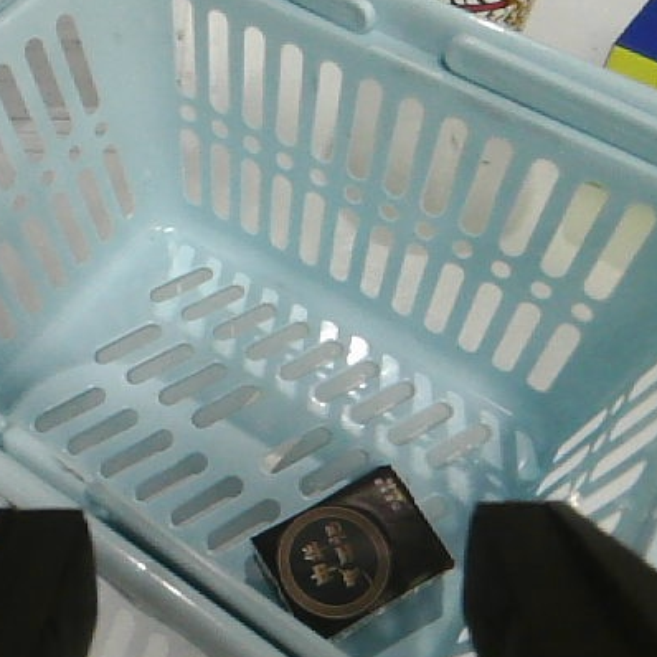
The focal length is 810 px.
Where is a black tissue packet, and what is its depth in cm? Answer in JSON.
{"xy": [354, 553], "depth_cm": 35.5}
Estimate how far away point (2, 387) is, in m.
0.42
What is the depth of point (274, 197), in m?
0.41
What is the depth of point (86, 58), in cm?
36.7
